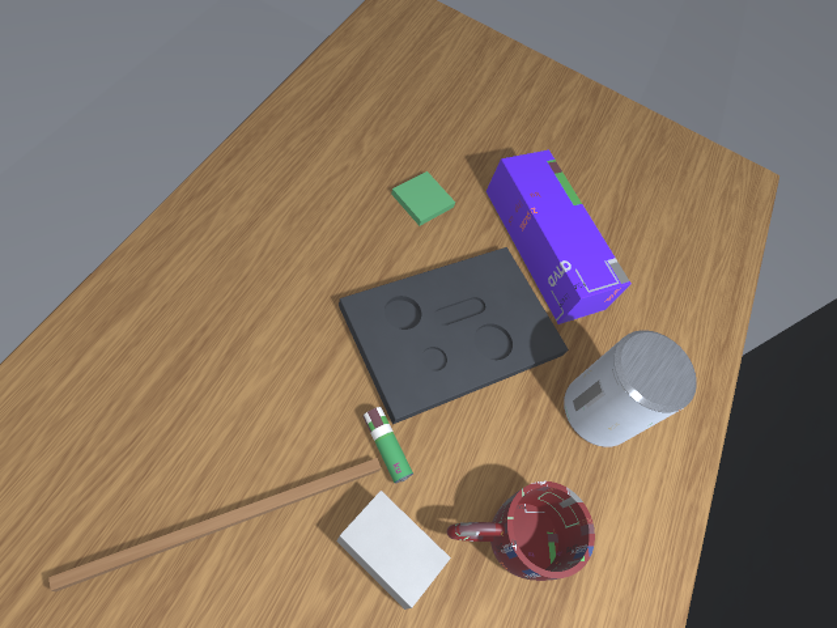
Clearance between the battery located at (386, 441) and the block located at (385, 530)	1.8 centimetres
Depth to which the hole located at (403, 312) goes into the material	0.9 centimetres
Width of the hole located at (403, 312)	3.7 centimetres
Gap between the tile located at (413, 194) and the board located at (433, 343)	6.2 centimetres
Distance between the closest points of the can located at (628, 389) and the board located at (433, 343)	2.8 centimetres
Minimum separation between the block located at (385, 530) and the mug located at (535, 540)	1.1 centimetres
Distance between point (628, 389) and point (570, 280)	14.3 centimetres
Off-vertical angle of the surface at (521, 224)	0 degrees
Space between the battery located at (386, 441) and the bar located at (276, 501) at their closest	0.5 centimetres
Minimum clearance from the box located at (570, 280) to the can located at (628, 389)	6.1 centimetres
